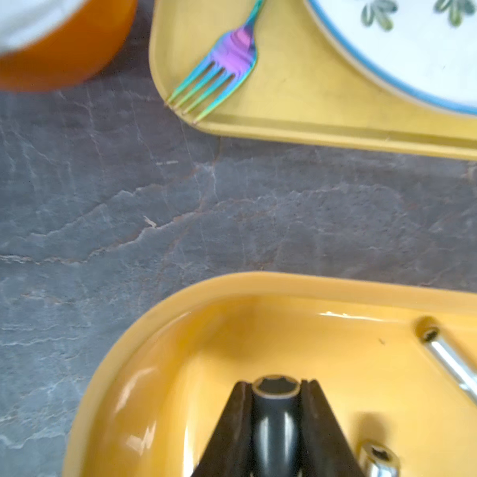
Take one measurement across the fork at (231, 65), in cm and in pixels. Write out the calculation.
Real span ≈ 2.3 cm
Edge pixels: (211, 48), (246, 78)
Span in the image = √((246 − 211)² + (78 − 48)²) = 46 px
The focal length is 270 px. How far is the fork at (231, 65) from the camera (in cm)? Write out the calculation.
Depth = focal length × real span / span in the image = 270 × 2.3 / 46 = 13.5 cm
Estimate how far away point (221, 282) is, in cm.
7.3
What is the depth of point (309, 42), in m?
0.143
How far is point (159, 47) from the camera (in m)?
0.132
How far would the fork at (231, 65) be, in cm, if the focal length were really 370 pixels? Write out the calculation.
Depth = focal length × real span / span in the image = 370 × 2.3 / 46 = 18.5 cm
